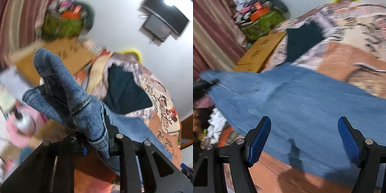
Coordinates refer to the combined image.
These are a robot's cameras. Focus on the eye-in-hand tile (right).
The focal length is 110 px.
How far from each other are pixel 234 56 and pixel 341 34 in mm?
1643

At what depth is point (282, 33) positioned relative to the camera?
31.39 inches

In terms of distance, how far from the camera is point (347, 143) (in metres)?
0.08

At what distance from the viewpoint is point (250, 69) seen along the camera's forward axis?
697mm

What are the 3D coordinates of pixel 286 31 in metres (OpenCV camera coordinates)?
(-0.026, -0.371, 0.579)

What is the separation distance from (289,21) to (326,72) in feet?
3.08

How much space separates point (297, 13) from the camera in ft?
4.55

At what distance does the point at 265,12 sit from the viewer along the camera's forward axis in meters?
1.27

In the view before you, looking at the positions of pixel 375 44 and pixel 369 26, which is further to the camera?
pixel 369 26

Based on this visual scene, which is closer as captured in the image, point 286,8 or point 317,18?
point 317,18

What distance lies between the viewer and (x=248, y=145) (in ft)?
0.24

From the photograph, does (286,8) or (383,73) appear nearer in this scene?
(383,73)

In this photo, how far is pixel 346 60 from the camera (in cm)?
29.7

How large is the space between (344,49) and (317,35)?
14.9 cm

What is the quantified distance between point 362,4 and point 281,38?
0.61m

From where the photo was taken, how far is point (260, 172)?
0.540ft

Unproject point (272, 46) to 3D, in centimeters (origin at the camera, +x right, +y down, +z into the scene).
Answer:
(-12.6, -34.7, 74.1)
